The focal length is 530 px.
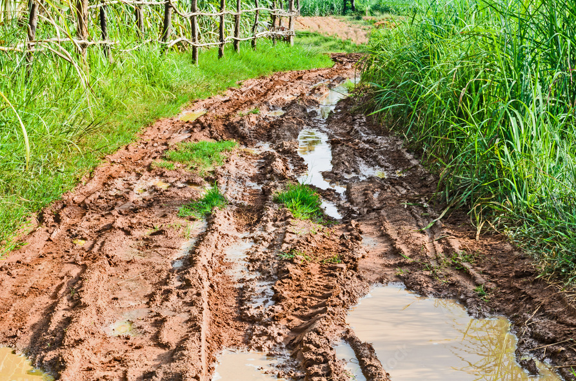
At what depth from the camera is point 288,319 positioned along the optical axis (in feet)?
10.5

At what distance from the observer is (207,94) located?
9242 millimetres

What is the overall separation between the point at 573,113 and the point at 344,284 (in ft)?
8.62

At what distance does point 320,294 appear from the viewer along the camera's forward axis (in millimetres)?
3456

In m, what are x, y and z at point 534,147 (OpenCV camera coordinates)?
(1.97, -0.35, 4.21)

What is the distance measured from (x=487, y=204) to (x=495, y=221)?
16cm

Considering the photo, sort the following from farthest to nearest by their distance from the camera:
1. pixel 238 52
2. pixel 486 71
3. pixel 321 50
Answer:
pixel 321 50 > pixel 238 52 > pixel 486 71

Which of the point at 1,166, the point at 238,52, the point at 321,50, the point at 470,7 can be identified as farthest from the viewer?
the point at 321,50

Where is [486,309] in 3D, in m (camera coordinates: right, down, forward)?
(1.25, 0.75, 3.34)

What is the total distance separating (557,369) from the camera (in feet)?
9.08

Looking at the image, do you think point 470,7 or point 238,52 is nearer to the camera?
point 470,7

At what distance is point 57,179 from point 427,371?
349cm

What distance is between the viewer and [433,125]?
18.8 feet

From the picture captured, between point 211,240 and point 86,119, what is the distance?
2.55 m

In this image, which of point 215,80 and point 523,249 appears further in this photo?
point 215,80

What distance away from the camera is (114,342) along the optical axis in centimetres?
289

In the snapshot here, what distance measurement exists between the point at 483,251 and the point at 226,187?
2.48m

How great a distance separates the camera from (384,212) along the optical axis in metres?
4.78

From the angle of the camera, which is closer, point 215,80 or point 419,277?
point 419,277

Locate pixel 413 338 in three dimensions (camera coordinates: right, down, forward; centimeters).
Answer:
(73, 86, 307)

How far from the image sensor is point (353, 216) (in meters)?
4.77

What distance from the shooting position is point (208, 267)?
371cm

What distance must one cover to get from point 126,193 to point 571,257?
12.0 feet
